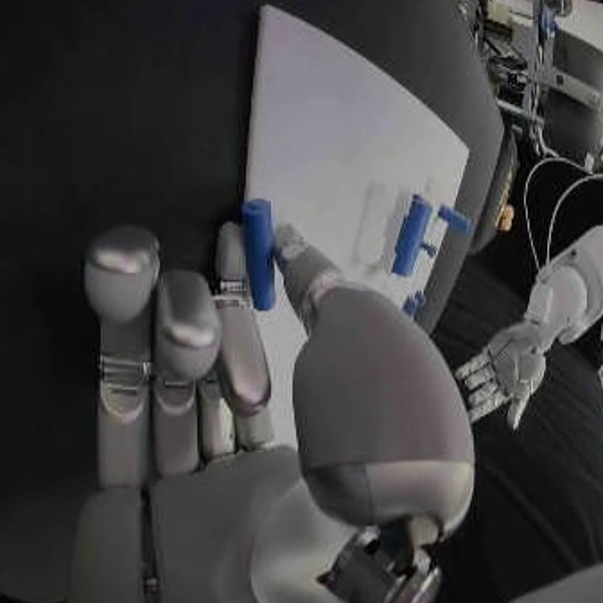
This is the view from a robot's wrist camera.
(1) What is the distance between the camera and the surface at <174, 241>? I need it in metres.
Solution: About 0.103 m
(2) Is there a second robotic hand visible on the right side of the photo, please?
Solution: Yes, another robotic hand is visible on the right.
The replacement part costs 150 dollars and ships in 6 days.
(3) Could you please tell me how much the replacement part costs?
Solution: 150 dollars
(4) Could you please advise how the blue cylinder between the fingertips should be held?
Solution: Gently, pinched around its sides
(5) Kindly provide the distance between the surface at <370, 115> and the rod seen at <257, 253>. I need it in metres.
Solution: About 0.110 m
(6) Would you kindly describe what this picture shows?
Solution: A grey robotic hand pinches a blue cylinder near a white board with other blue pieces on it, while another robotic hand is visible to the right.
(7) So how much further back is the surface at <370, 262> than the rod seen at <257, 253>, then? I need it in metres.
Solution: About 0.101 m
